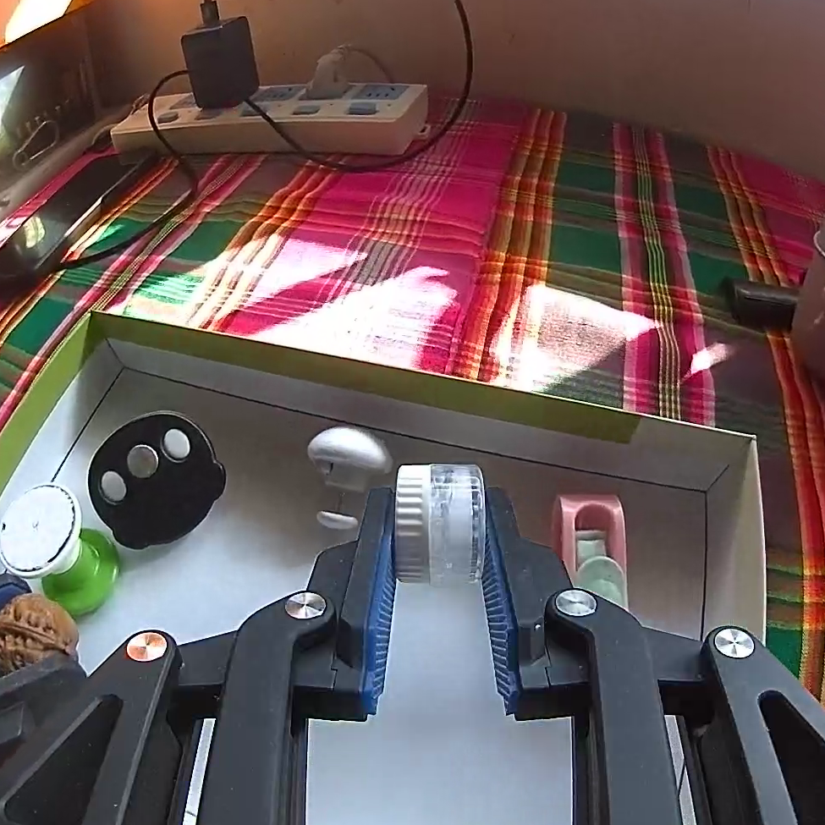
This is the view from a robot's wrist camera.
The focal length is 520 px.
measured distance the white knob at (348, 459) to the box at (437, 779) = 95 mm
the white ribbed cap physical width = 19 mm
nearest to cam (the white ribbed cap|the pink tape dispenser) = The white ribbed cap
closer one (the power strip, the box) = The box
the white knob depth (from camera) = 146 mm
